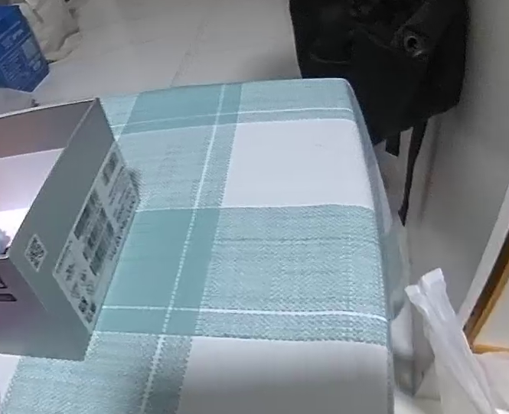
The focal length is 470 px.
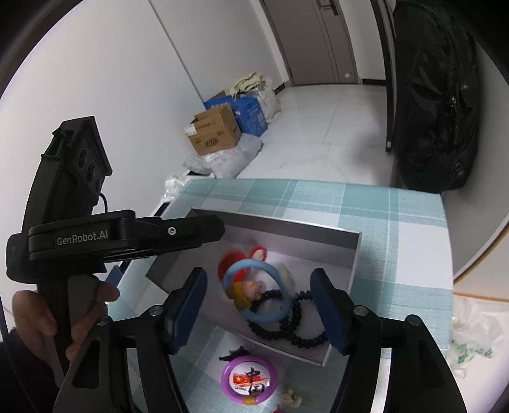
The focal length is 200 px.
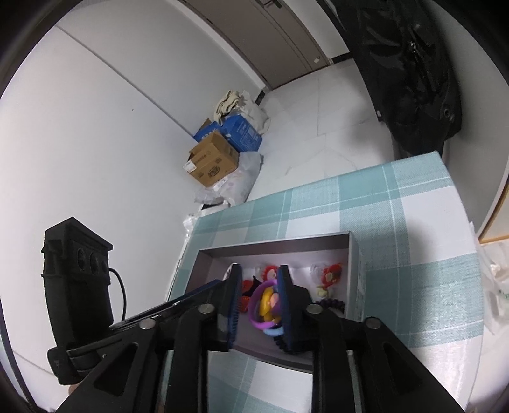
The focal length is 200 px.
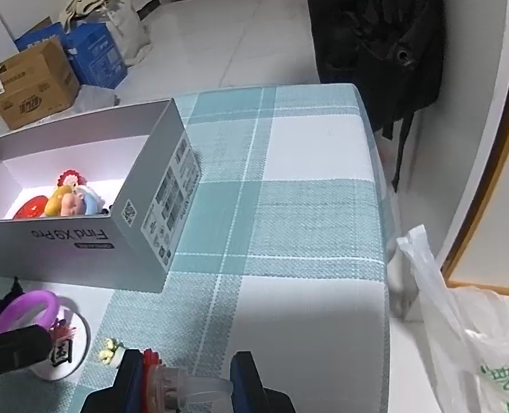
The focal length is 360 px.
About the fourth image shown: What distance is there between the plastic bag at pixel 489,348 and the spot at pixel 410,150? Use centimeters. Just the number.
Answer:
38.7
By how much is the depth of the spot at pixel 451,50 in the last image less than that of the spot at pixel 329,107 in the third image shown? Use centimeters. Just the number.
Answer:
76.3
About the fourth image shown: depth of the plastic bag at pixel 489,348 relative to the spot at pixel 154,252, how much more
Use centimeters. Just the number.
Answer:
16.9
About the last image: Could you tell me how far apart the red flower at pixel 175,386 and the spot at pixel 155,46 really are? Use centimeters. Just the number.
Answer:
179.8
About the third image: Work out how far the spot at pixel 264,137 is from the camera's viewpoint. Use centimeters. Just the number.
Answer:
141.6
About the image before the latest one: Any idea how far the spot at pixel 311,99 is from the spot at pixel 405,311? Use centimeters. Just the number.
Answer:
164.6
